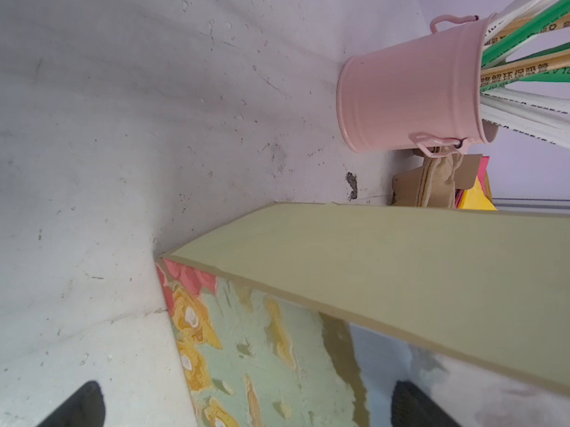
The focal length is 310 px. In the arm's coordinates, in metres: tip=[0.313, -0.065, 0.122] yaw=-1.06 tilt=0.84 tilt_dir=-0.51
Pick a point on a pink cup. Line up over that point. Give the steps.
Pink cup: at (408, 97)
Spot straight below the gripper: (112, 312)
Offset right in the picture: about 0.213 m
Offset up in the picture: about 0.135 m
Picture right, in the arm's axes = (cos(yaw), sin(yaw)) = (cos(-1.06), sin(-1.06)) = (0.489, -0.872)
Picture up, in the arm's axes = (-sin(yaw), cos(yaw)) = (0.872, 0.489)
Move = offset right * picture right + offset up * picture up = 0.213 * (0.489, -0.872) + 0.135 * (0.872, 0.489) = (0.222, -0.120) m
Goal = tip + move = (0.313, -0.065) + (0.222, -0.120) = (0.535, -0.185) m
Distance to move = sqrt(0.222^2 + (-0.120)^2) = 0.252 m
Lined up before moving (within 0.02 m)? 0.252 >= 0.02, so no
